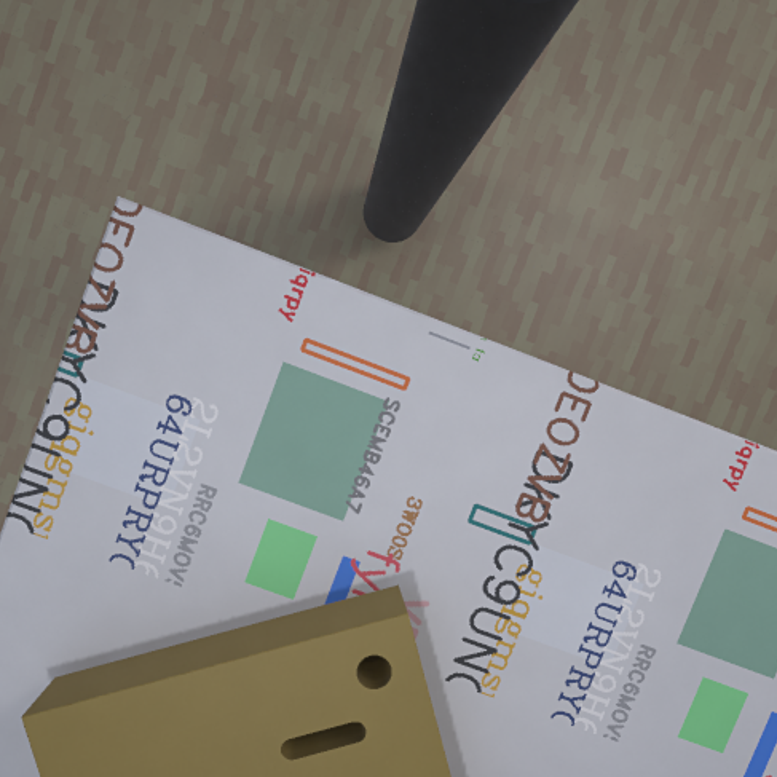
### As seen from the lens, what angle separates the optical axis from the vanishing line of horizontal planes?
roughly 85°

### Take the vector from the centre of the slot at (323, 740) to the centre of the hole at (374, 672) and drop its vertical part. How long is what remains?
roughly 0.044 m

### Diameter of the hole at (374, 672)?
roughly 0.018 m

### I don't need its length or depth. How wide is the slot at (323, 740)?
roughly 0.011 m

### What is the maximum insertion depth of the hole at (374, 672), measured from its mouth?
roughly 0.035 m

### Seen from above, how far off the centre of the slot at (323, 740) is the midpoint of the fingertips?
roughly 0.129 m

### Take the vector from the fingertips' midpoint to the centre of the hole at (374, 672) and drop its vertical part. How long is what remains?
roughly 0.096 m

